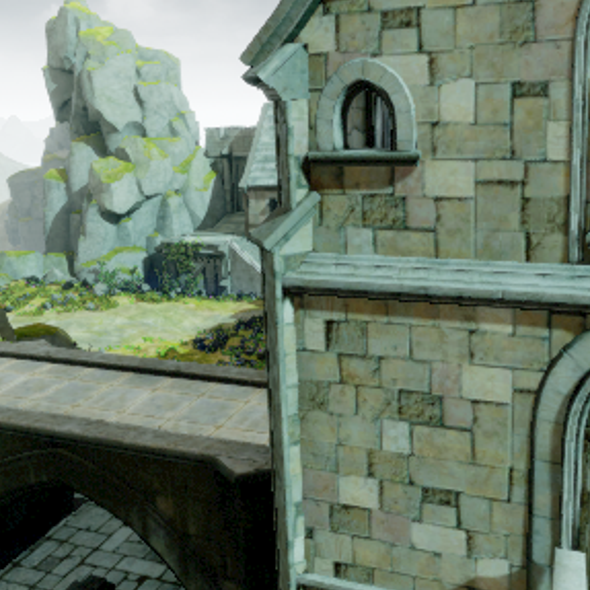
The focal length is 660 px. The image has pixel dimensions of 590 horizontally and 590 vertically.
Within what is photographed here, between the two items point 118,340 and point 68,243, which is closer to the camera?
point 118,340

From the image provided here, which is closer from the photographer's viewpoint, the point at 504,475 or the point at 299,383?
the point at 504,475

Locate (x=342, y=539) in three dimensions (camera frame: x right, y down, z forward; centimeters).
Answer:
(73, 345, 984)

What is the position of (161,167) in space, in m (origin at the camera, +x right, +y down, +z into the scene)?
(-9.90, -9.90, 50.19)

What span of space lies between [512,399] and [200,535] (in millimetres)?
8378

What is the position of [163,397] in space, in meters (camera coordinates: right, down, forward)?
(-3.11, 2.39, 16.75)

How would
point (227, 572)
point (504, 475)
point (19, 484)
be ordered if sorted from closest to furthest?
1. point (504, 475)
2. point (227, 572)
3. point (19, 484)

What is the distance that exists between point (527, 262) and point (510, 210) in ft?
2.20

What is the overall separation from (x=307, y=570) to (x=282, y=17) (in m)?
7.85

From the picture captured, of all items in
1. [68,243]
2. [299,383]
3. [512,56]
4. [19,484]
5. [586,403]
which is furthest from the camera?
[68,243]

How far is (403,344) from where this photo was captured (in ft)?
28.3

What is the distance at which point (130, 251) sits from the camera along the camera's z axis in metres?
50.4

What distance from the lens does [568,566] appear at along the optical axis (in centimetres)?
782

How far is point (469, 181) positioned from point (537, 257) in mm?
1252

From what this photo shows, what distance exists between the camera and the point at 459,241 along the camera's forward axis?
8.18 meters

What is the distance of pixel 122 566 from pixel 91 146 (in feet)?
134

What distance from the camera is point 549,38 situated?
23.3ft

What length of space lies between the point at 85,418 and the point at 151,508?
2.53m

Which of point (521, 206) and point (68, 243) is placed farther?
point (68, 243)

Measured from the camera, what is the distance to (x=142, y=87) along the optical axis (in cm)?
5118

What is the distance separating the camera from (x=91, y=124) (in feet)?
174

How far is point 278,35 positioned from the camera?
26.7ft

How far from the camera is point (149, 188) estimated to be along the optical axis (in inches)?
1959
